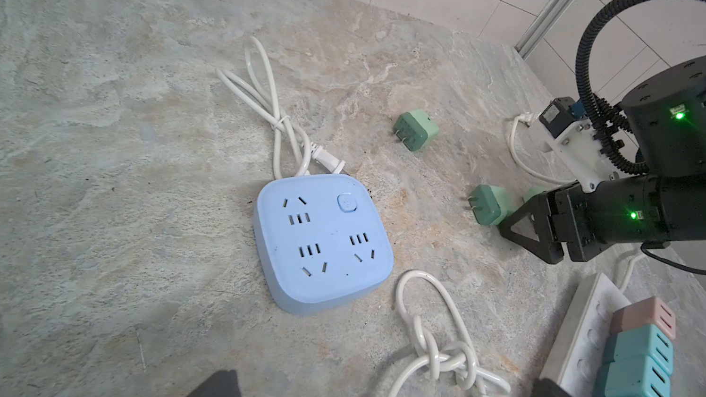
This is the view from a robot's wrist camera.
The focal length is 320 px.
Query: Which should be considered farther from the gripper's fingertips, the blue USB block at [326, 256] or the white power strip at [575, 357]?
Result: the white power strip
Query: Looking at the picture, would you say the blue cube socket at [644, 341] is left or right of the blue USB block at [326, 256]?
Result: right
Query: Up or down: where is the blue cube socket in the image relative to the blue USB block at [326, 256]?
Result: down
